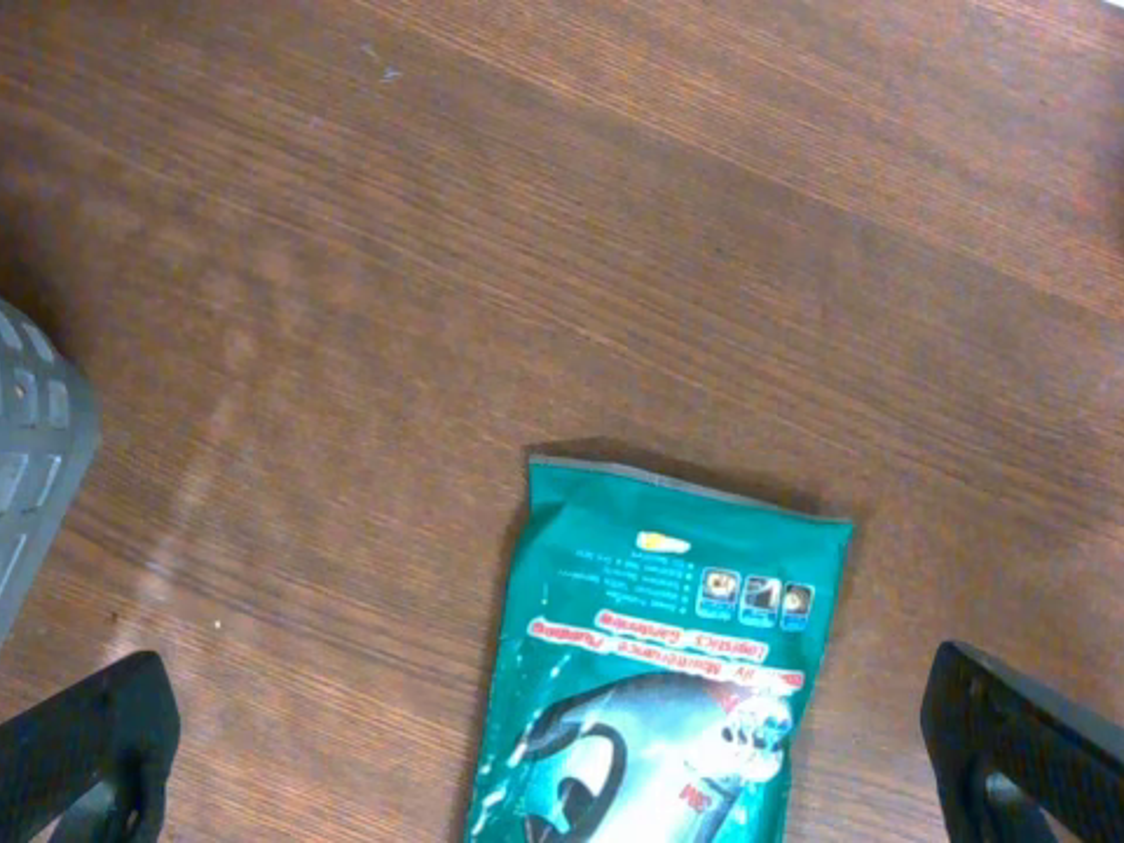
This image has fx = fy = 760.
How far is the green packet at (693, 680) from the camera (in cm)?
31.5
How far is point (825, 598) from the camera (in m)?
0.320
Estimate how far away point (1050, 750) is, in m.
0.073
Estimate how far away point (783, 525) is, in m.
0.320
